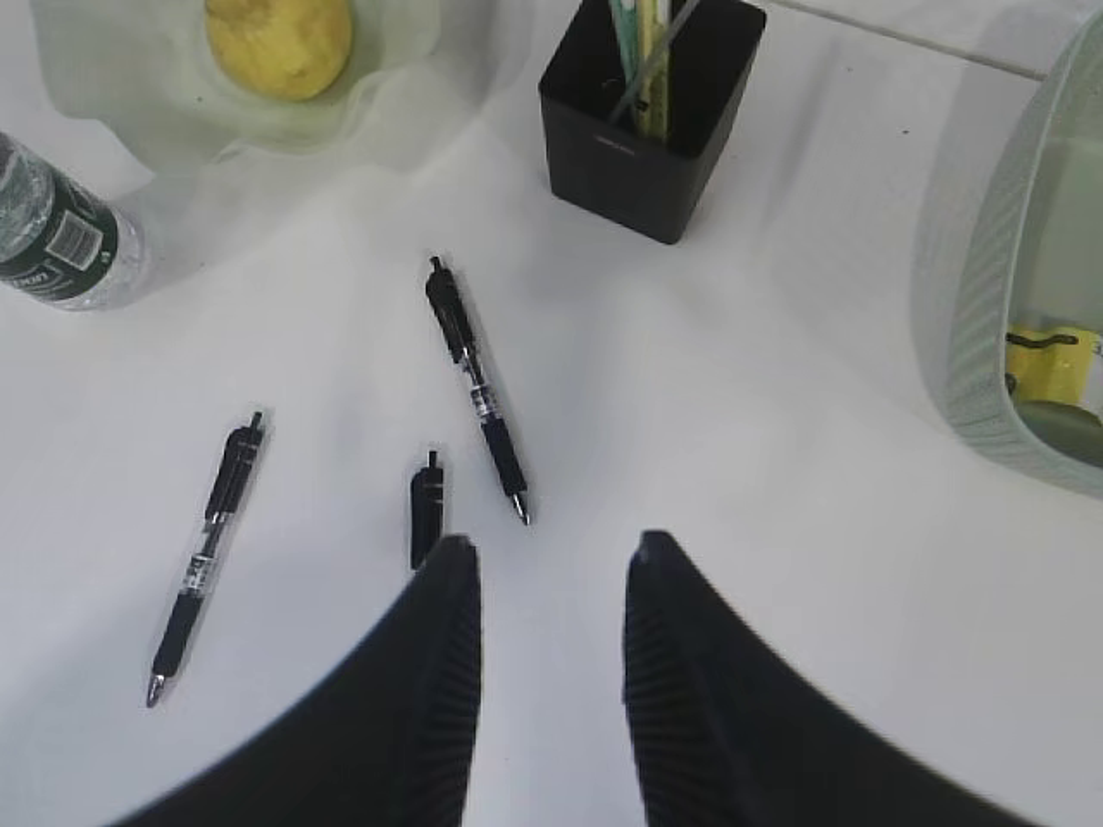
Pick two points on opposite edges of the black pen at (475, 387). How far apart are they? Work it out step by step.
Actual span ≈ 14.6 cm
Edge pixels: (431, 260), (524, 523)
Apparent span = √((524 - 431)² + (523 - 260)²) = 279 px
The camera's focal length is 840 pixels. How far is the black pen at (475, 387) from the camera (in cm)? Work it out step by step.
Depth = focal length × actual span / apparent span = 840 × 14.6 / 279 = 44.0 cm
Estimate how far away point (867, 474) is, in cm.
41.3
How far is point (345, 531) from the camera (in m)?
0.424
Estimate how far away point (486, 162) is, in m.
0.461
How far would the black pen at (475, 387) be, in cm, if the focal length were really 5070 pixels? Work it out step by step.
Depth = focal length × actual span / apparent span = 5070 × 14.6 / 279 = 265.3 cm
